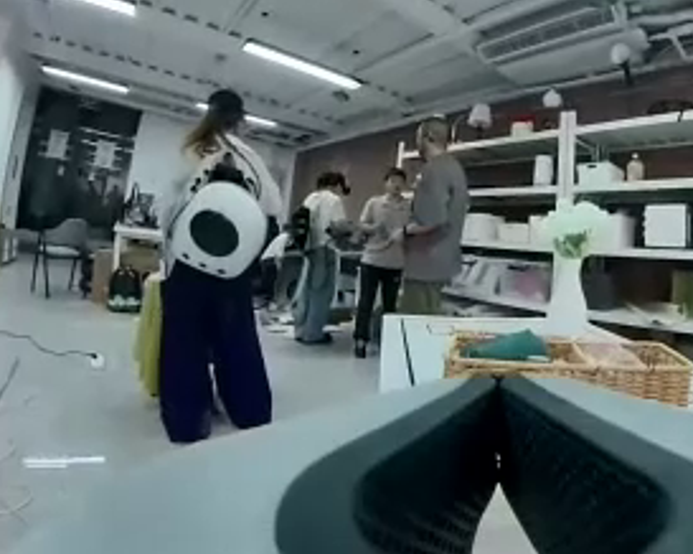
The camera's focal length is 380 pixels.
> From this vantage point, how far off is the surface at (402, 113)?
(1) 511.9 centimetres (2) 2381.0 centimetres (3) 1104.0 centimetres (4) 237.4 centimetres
(1) 511.9 centimetres
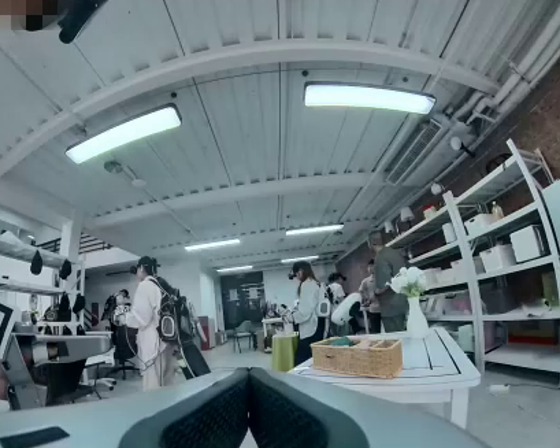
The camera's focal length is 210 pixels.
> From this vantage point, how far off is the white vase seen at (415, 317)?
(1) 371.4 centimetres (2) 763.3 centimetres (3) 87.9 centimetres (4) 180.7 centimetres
(3) 87.9 centimetres
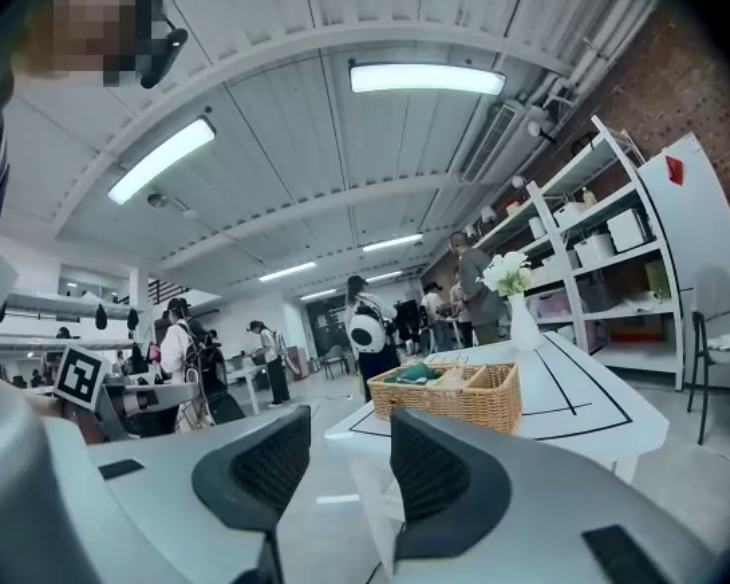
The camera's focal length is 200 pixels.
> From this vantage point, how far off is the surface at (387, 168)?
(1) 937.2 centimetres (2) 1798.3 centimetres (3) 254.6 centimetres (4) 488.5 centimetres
(3) 254.6 centimetres
